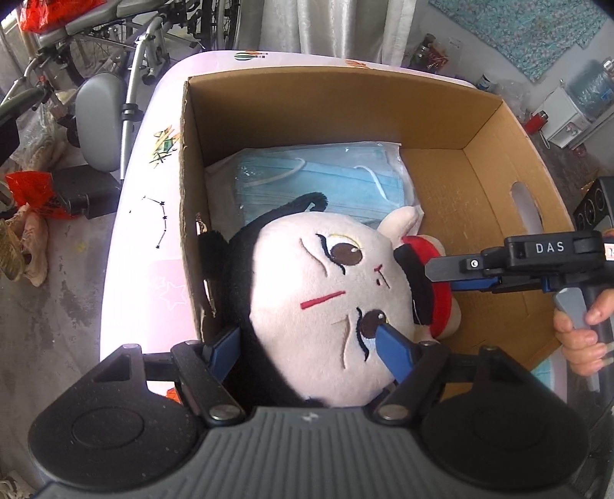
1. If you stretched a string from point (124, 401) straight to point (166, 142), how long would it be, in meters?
0.334
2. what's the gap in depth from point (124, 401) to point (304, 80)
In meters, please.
0.174
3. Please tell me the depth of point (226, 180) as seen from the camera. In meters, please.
0.290
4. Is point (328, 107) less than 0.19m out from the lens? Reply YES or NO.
NO.
